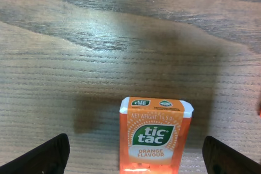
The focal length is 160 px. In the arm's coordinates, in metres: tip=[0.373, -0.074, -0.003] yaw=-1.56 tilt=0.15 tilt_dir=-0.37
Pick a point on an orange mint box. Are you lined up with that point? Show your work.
Orange mint box: pixel (155, 135)
Spot straight below the gripper: (132, 145)
Error right in the image ≈ 0.013 m
Error up in the image ≈ 0.010 m
Image right, in the arm's axes = (cos(yaw), sin(yaw)) = (cos(-1.56), sin(-1.56)) = (0.011, -1.000)
Image up, in the arm's axes = (-sin(yaw), cos(yaw)) = (1.000, 0.011)
Move = error right × image right + error up × image up = 0.013 × (0.011, -1.000) + 0.010 × (1.000, 0.011) = (0.010, -0.013) m
New position = tip + move = (0.373, -0.074) + (0.010, -0.013) = (0.383, -0.087) m
Length of the move = √(0.010² + (-0.013)²) = 0.016 m
Lined up (within 0.02 m)? 0.016 < 0.02, so yes
